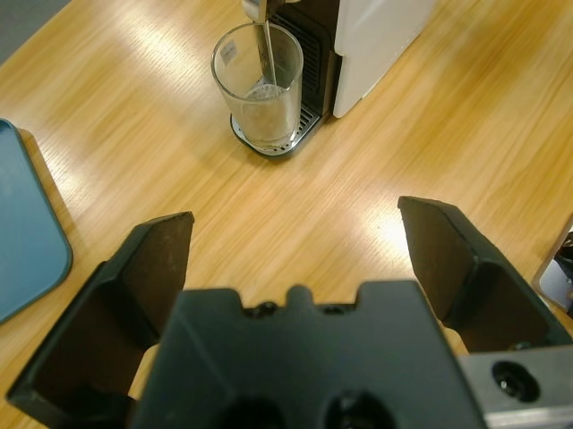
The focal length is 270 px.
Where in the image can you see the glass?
(260, 85)

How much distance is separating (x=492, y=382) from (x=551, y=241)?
1.129 ft

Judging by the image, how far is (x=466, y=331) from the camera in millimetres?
86

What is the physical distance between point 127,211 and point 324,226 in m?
0.224

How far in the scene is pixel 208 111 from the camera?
32.4 centimetres

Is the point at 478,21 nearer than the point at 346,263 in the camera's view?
No

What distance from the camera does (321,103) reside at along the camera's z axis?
0.272 m

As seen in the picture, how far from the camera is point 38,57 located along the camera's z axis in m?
0.347

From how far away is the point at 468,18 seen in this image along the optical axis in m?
0.340

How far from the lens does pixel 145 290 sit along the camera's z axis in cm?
8.5

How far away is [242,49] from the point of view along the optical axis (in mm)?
231

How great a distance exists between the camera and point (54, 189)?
0.310 m

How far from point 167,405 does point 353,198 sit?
11.00 inches

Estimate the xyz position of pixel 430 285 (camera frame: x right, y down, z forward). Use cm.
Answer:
(5.1, 2.0, 9.8)

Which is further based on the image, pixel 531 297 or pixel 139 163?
pixel 139 163

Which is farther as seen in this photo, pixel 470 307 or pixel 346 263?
pixel 346 263

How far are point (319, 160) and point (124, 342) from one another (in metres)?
0.269

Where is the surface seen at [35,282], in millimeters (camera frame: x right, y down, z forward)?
(-283, 56, 287)
